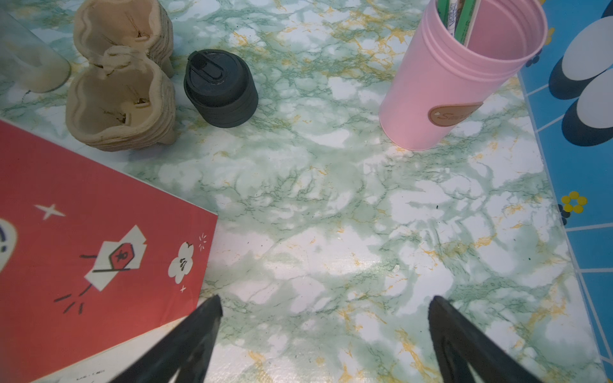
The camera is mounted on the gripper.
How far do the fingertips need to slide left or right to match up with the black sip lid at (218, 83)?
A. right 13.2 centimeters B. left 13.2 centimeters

B.

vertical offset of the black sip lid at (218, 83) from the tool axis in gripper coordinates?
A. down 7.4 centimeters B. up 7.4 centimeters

B.

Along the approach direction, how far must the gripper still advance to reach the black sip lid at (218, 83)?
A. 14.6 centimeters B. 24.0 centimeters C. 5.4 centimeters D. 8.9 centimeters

B.

